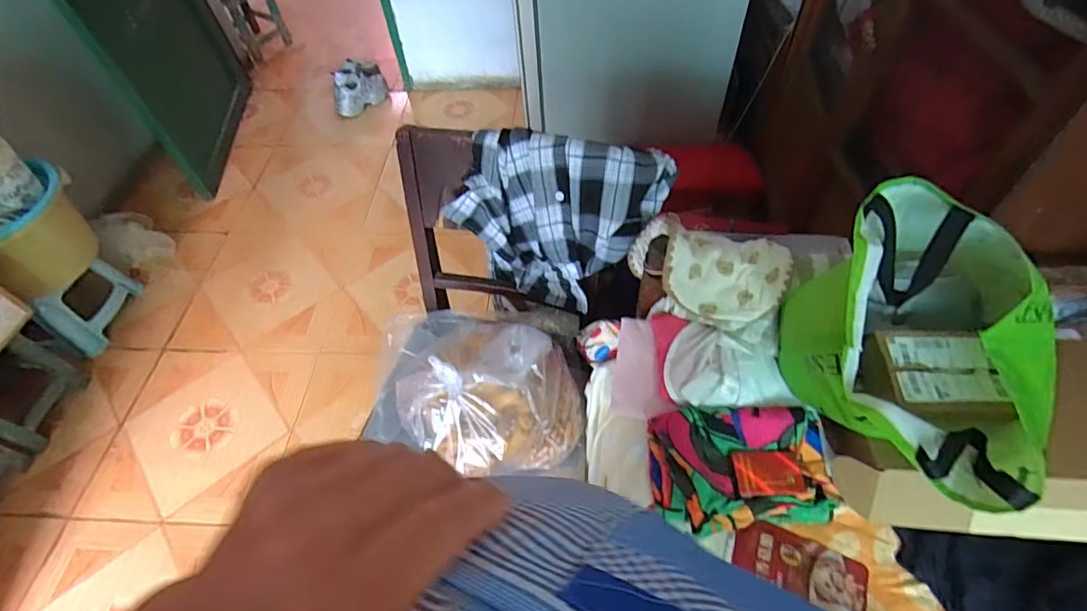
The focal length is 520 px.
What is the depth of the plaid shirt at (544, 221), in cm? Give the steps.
Opposite edges: (472, 134), (658, 214)
True size ≈ 33.9 cm
Size in the image = √((658 - 472)² + (214 - 134)²) = 202 px
Distance from the camera = focal length × true size / size in the image = 520 × 33.9 / 202 = 87.3 cm
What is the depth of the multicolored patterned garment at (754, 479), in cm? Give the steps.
Opposite edges: (649, 476), (830, 477)
True size ≈ 24.2 cm
Size in the image = √((830 - 649)² + (477 - 476)²) = 181 px
Distance from the camera = focal length × true size / size in the image = 520 × 24.2 / 181 = 69.5 cm
